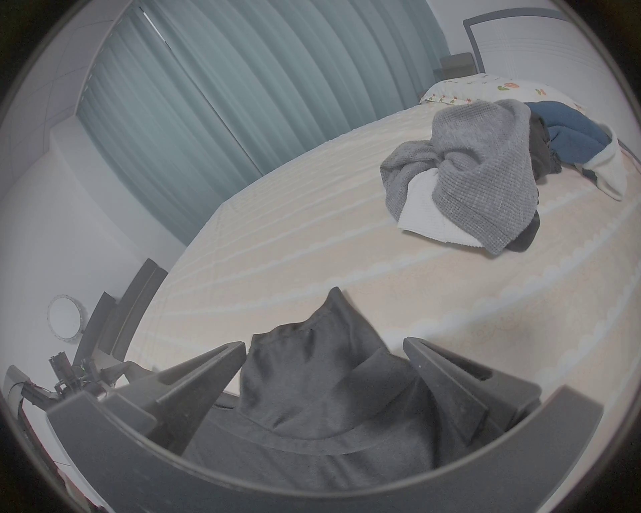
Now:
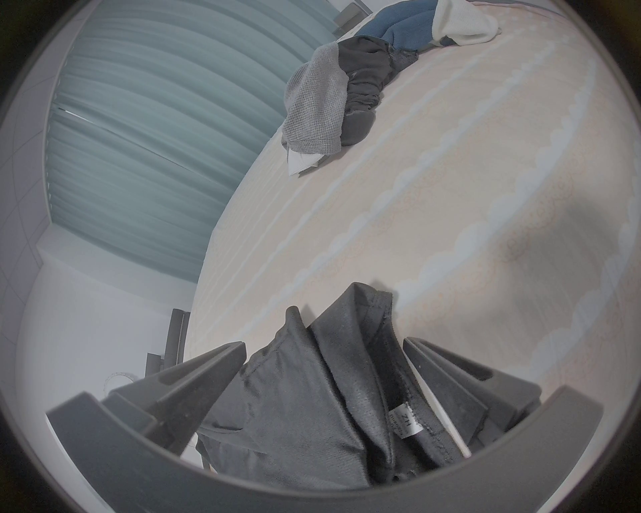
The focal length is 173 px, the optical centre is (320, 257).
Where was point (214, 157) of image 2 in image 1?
[260, 132]
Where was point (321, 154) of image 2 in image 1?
[480, 244]
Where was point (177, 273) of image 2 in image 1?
[168, 226]
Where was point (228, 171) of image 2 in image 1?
[269, 152]
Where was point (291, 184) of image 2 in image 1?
[388, 237]
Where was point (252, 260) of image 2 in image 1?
[286, 314]
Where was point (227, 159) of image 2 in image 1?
[273, 140]
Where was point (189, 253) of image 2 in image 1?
[190, 213]
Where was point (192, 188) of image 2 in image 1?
[223, 151]
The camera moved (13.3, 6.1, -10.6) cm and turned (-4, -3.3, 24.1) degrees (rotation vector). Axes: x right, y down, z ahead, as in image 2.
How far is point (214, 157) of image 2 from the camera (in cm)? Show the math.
In image 1: (260, 132)
Lens distortion: too large to triangulate
Estimated depth ≈ 118.7 cm
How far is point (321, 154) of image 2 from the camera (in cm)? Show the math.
In image 1: (480, 244)
Lens distortion: too large to triangulate
Estimated depth ≈ 21.8 cm
